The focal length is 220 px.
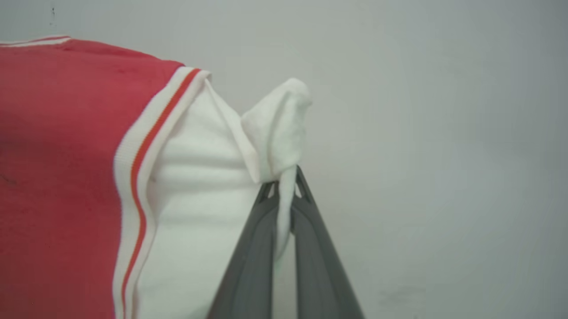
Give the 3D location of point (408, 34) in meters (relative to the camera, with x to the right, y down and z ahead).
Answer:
(0.186, -0.184, 0.314)

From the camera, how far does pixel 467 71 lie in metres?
0.31

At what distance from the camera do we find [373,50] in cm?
32.4

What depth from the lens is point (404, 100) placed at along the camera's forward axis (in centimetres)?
32.6

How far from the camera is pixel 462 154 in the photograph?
0.33 m

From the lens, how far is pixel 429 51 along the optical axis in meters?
0.31

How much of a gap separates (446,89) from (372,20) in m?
0.15

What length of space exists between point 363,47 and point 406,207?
0.852ft

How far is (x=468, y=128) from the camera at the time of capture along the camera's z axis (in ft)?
1.06

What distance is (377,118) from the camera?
1.099ft

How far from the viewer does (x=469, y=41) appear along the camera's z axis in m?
0.30

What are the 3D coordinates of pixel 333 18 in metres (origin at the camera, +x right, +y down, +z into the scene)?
(0.076, -0.211, 0.324)

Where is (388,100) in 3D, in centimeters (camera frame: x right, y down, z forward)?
(16.1, -8.8, 33.0)

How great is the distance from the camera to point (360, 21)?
0.32 m

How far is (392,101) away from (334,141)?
4.16 inches

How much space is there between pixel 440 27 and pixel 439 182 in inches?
9.22

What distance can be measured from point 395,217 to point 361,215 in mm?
54

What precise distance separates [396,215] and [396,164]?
0.09m
